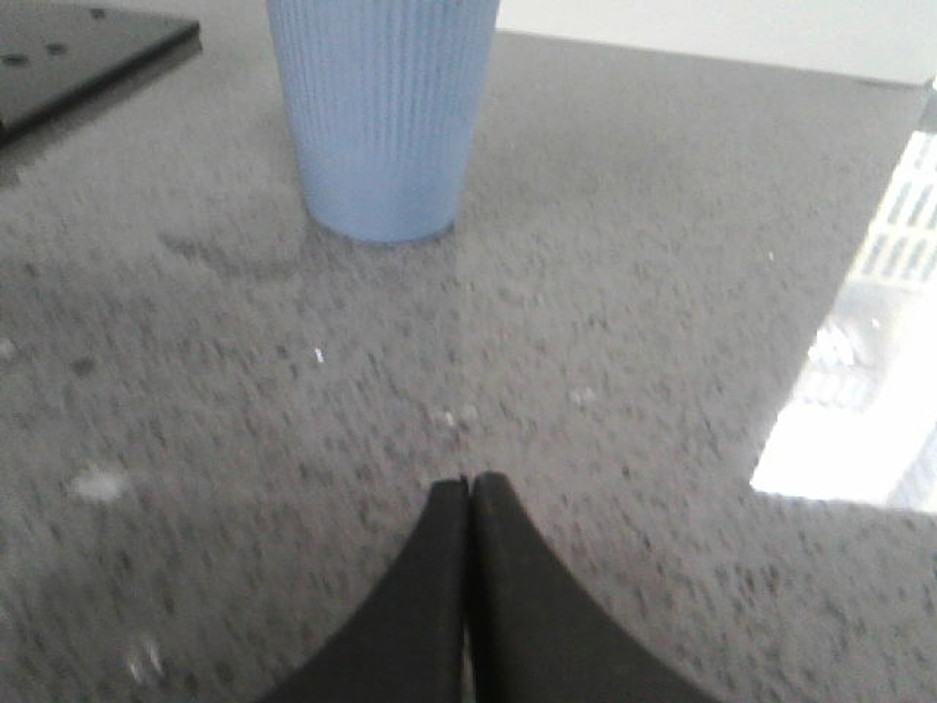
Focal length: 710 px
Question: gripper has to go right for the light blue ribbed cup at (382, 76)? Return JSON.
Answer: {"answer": false}

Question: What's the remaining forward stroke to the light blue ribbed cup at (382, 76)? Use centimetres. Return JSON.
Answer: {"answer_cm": 12.5}

